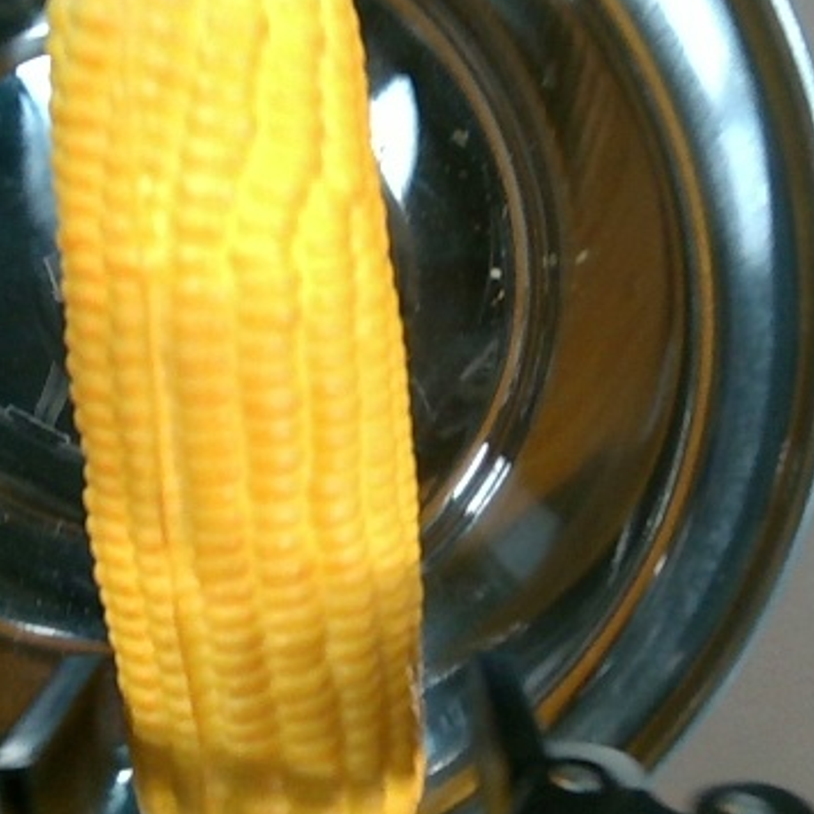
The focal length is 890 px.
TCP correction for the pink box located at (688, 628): not in this picture
